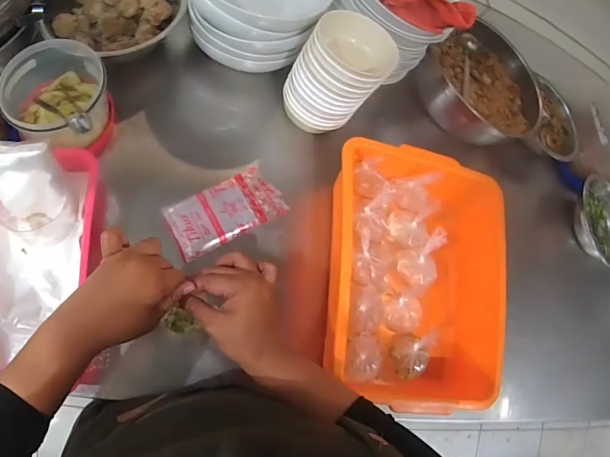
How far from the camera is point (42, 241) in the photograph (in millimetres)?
446

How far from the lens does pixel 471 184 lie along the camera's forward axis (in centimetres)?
57.5

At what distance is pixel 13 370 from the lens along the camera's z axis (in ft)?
0.936

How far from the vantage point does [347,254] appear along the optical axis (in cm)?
47.9

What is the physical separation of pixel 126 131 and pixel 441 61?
0.473 meters

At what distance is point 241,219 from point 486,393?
1.257ft

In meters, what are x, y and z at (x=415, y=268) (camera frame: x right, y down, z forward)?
(0.135, 0.043, 0.527)

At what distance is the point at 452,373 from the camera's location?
22.76 inches

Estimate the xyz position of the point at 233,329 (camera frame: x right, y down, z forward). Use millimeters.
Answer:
(-63, 91, 388)

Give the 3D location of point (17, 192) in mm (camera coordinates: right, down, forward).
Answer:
(-290, -51, 392)

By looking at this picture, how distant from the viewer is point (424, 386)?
568 millimetres

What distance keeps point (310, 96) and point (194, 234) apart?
0.225 m

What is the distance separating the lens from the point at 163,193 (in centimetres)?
52.9

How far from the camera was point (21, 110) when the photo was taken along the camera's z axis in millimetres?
495

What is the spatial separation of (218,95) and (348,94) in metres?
0.242

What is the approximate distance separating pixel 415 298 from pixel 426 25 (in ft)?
1.081

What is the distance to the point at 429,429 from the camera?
1.448 meters
